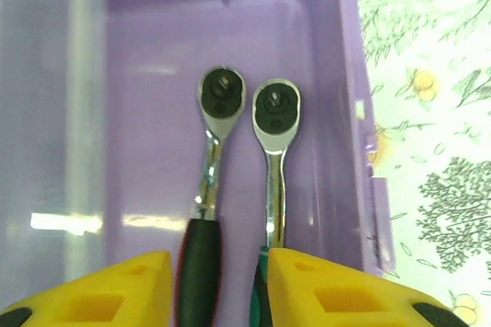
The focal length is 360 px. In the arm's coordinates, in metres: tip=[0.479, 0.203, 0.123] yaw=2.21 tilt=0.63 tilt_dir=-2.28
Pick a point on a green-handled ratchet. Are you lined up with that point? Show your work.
Green-handled ratchet: pixel (273, 186)
Where the gripper would land, going straight down: (248, 229)
Gap right in the picture ≈ 0.015 m
Gap up in the picture ≈ 0.023 m
Picture right, in the arm's axes = (cos(yaw), sin(yaw)) = (cos(2.21), sin(2.21)) = (-0.597, 0.803)
Picture up, in the arm's axes = (-sin(yaw), cos(yaw)) = (-0.803, -0.597)
Move = gap right * picture right + gap up * picture up = 0.015 * (-0.597, 0.803) + 0.023 * (-0.803, -0.597) = (-0.027, -0.002) m
Target = tip + move = (0.479, 0.203) + (-0.027, -0.002) = (0.452, 0.201) m
Length of the move = sqrt((-0.027)^2 + (-0.002)^2) = 0.027 m
Lined up (within 0.02 m)? 0.027 >= 0.02, so no
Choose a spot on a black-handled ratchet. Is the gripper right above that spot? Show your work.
Black-handled ratchet: pixel (206, 215)
Where the gripper would land, going straight down: (248, 229)
Gap right in the picture ≈ -0.021 m
Gap up in the picture ≈ 0.008 m
Picture right, in the arm's axes = (cos(yaw), sin(yaw)) = (cos(2.21), sin(2.21)) = (-0.597, 0.803)
Picture up, in the arm's axes = (-sin(yaw), cos(yaw)) = (-0.803, -0.597)
Move = gap right * picture right + gap up * picture up = -0.021 * (-0.597, 0.803) + 0.008 * (-0.803, -0.597) = (0.006, -0.022) m
Target = tip + move = (0.479, 0.203) + (0.006, -0.022) = (0.485, 0.181) m
Length of the move = sqrt(0.006^2 + (-0.022)^2) = 0.023 m
Lined up (within 0.02 m)? 0.023 >= 0.02, so no
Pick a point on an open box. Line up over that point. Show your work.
Open box: pixel (149, 49)
Where the gripper would land, going straight down: (248, 229)
Gap right in the picture ≈ -0.057 m
Gap up in the picture ≈ 0.108 m
Picture right, in the arm's axes = (cos(yaw), sin(yaw)) = (cos(2.21), sin(2.21)) = (-0.597, 0.803)
Picture up, in the arm's axes = (-sin(yaw), cos(yaw)) = (-0.803, -0.597)
Move = gap right * picture right + gap up * picture up = -0.057 * (-0.597, 0.803) + 0.108 * (-0.803, -0.597) = (-0.053, -0.110) m
Target = tip + move = (0.479, 0.203) + (-0.053, -0.110) = (0.426, 0.093) m
Length of the move = sqrt((-0.053)^2 + (-0.110)^2) = 0.122 m
Lined up already (within 0.02 m)? 0.122 >= 0.02, so no
